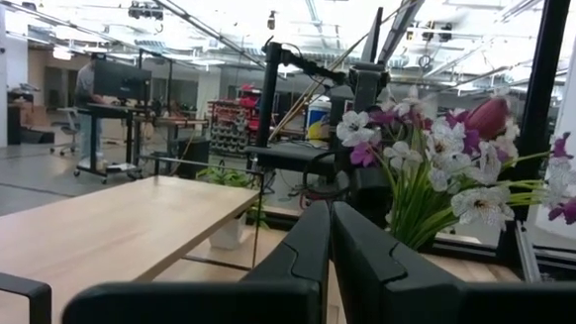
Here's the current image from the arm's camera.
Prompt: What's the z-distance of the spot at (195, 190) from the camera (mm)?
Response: 609 mm.

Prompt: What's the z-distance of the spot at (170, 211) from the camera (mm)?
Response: 476 mm.

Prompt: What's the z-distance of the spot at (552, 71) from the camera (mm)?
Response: 583 mm.

